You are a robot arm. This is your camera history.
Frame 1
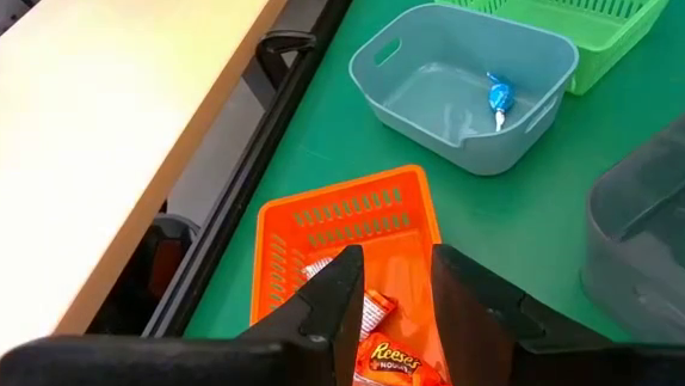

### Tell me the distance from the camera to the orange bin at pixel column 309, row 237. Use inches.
11.2 inches, roughly.

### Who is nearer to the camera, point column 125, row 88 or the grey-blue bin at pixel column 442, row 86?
I'd say the grey-blue bin at pixel column 442, row 86.

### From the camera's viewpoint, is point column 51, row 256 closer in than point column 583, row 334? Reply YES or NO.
NO

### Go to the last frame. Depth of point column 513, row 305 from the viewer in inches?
Somewhere near 2.7 inches.

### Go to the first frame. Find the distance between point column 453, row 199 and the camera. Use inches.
Its depth is about 11.3 inches.

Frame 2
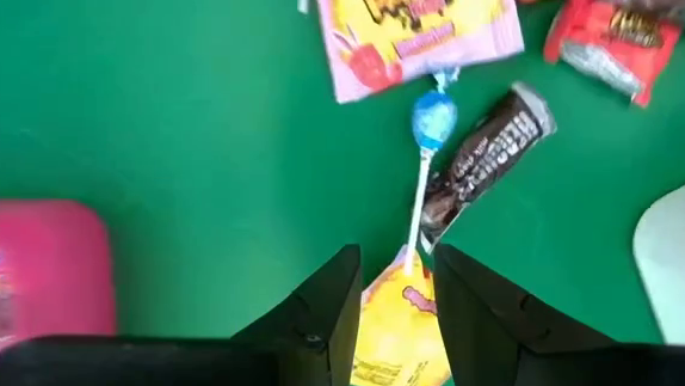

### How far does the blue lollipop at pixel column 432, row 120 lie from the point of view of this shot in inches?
Looks like 6.5 inches.

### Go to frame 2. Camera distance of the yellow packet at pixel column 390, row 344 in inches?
Roughly 6.7 inches.

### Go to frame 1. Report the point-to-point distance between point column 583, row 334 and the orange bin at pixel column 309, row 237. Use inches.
Approximately 9.2 inches.

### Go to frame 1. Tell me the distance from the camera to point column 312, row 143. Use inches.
Roughly 14.5 inches.

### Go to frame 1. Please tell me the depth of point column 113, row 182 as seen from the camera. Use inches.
I'd estimate 15.8 inches.

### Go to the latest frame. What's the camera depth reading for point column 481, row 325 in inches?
Depth: 2.8 inches.

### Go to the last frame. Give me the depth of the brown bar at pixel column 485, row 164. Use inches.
The brown bar at pixel column 485, row 164 sits about 6.8 inches away.

